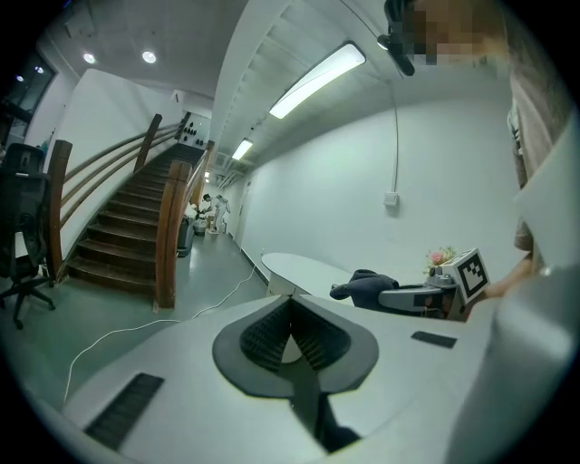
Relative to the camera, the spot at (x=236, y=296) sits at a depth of 148.6 cm.
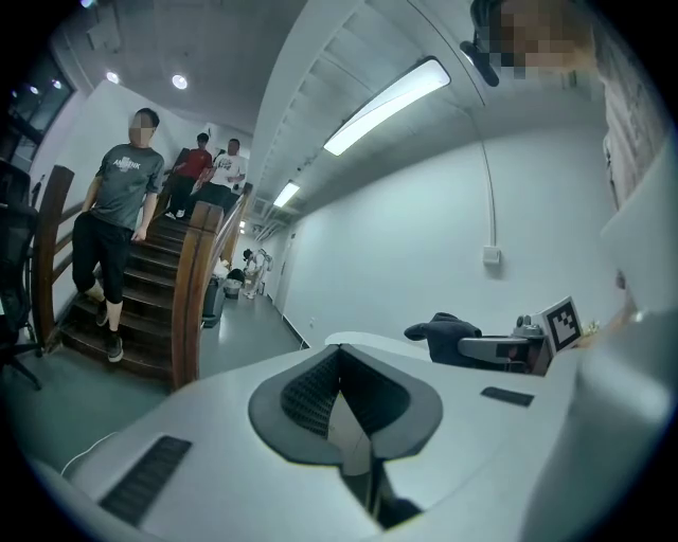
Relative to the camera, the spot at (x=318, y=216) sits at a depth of 271.9 cm.
